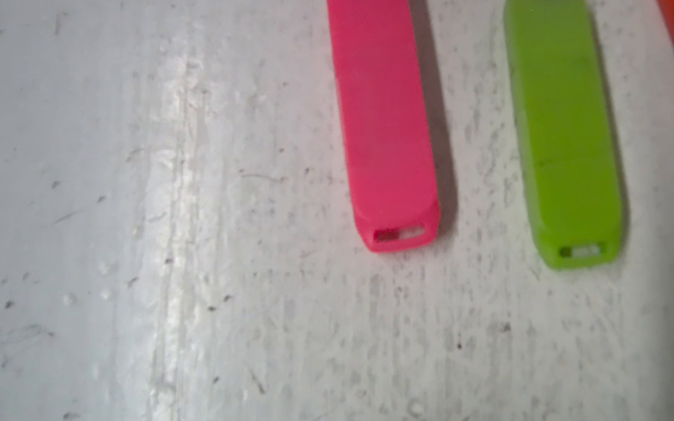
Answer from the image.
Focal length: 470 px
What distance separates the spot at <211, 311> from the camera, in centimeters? 10.9 cm
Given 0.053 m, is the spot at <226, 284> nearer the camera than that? nope
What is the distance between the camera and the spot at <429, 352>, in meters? 0.099 m
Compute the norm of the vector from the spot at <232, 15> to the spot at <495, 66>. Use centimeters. 6.2 cm
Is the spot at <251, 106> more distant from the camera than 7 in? nope
